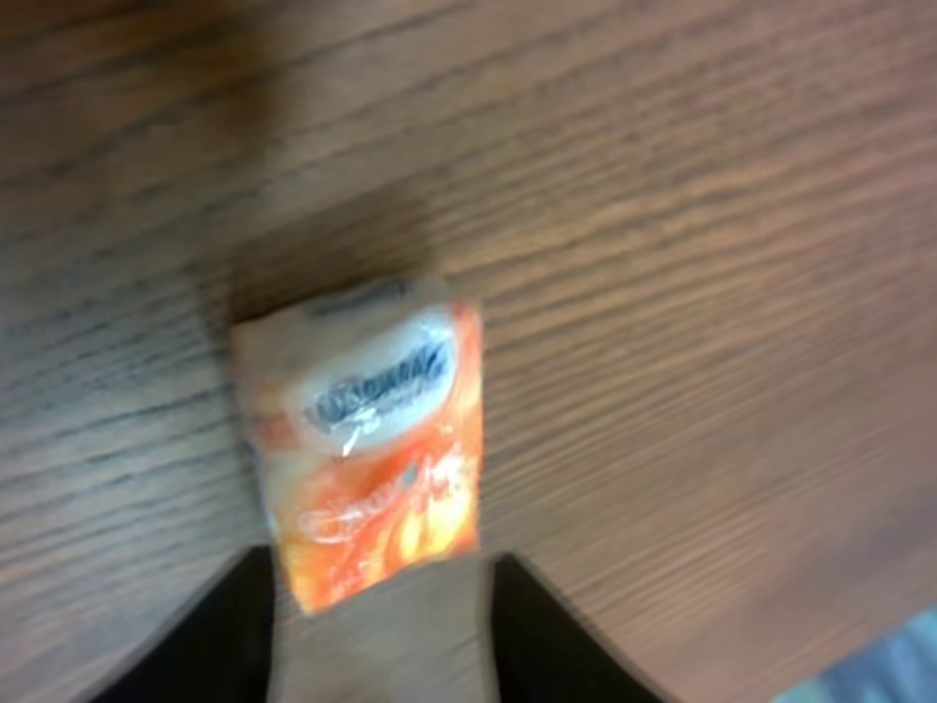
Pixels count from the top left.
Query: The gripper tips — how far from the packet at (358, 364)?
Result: Around 4.4cm to the packet at (358, 364).
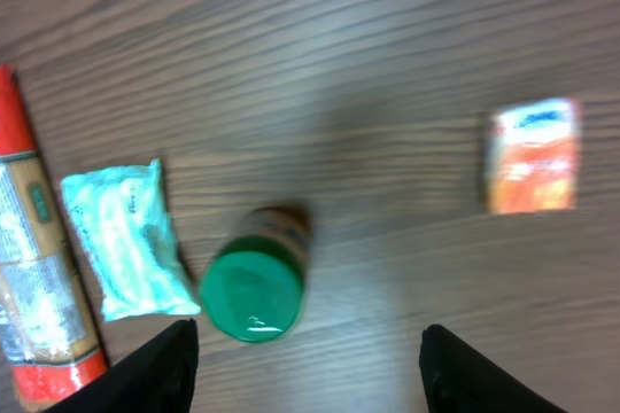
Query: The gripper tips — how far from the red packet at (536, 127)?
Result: Around 22.6cm to the red packet at (536, 127).
